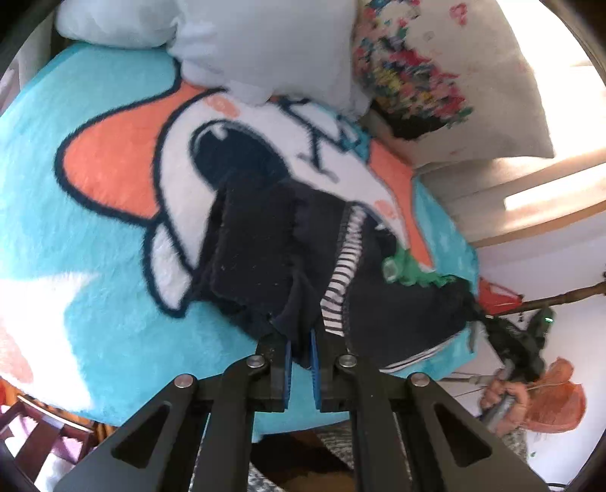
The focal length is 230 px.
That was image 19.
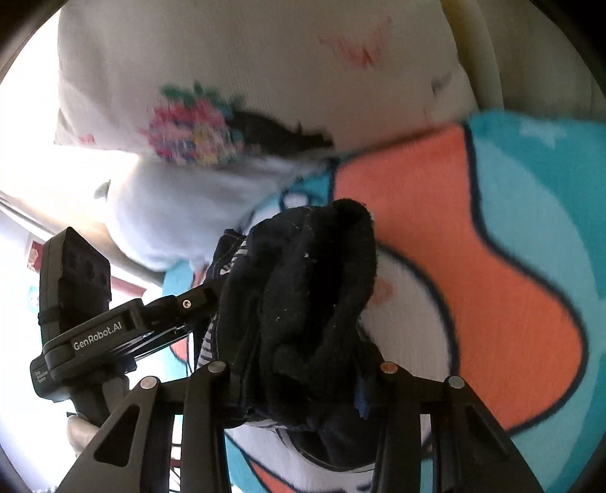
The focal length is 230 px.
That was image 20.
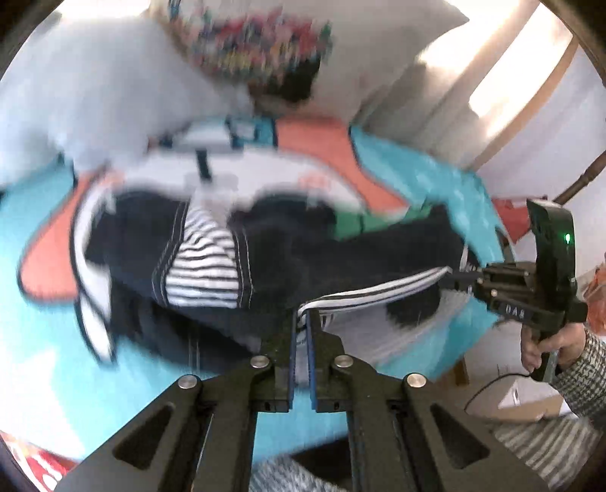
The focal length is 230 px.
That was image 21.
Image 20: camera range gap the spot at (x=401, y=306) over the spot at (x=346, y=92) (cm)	3.4
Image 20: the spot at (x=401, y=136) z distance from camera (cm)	16.2
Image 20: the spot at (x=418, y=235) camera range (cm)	15.0
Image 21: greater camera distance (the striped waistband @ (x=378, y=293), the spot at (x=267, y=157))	spot at (x=267, y=157)
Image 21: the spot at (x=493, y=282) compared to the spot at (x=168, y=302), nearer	spot at (x=168, y=302)
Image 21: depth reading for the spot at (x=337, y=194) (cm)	28.0
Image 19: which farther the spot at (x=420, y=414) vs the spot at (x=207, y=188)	spot at (x=207, y=188)
